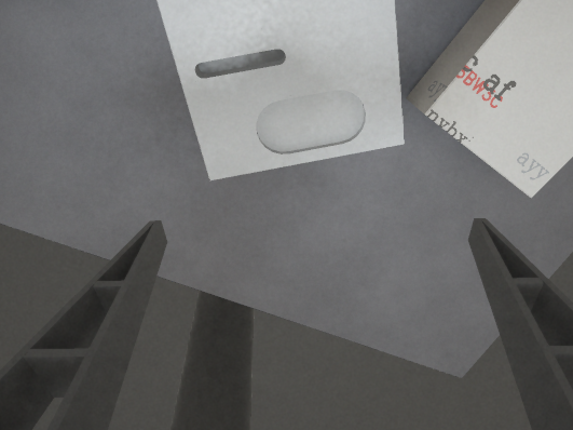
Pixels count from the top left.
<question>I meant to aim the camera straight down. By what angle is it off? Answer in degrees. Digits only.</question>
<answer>29</answer>
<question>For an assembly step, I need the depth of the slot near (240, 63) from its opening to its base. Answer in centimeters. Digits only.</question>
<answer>1.5</answer>
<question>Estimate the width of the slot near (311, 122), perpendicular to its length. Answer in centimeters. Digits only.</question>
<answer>3.4</answer>
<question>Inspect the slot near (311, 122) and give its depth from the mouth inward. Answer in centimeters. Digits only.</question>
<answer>0.4</answer>
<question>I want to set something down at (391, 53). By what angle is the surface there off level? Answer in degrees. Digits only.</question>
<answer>0</answer>
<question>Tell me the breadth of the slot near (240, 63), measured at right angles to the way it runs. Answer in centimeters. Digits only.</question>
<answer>0.9</answer>
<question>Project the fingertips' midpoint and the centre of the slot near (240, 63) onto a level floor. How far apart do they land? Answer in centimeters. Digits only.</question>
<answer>3.5</answer>
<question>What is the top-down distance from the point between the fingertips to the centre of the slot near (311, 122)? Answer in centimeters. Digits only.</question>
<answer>1.8</answer>
